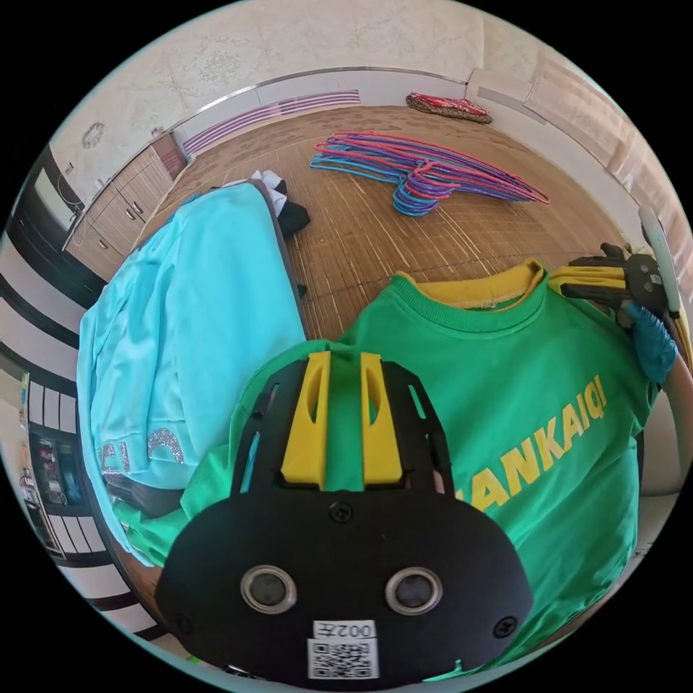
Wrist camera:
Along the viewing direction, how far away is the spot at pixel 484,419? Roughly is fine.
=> 17 centimetres
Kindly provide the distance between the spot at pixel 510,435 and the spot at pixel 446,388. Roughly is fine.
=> 9 centimetres
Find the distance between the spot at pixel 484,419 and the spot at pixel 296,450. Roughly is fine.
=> 19 centimetres
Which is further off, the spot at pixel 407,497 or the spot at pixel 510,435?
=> the spot at pixel 510,435
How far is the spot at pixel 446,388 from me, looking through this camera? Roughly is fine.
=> 18 centimetres
